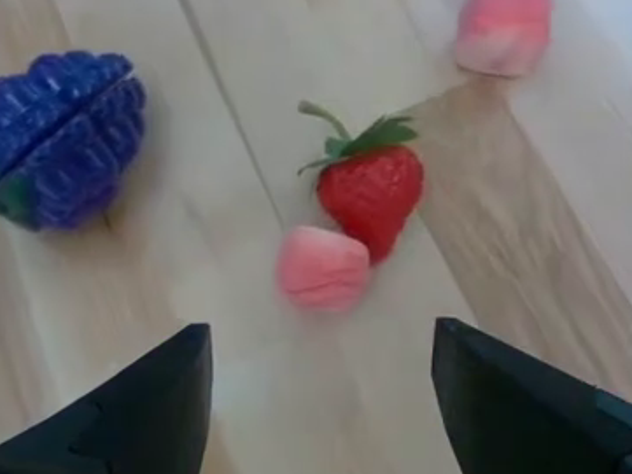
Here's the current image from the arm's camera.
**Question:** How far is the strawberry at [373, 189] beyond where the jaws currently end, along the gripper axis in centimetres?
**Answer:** Estimated 6.4 centimeters.

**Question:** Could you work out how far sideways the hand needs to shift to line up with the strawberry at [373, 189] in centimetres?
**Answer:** I'd say 2.1 centimeters right.

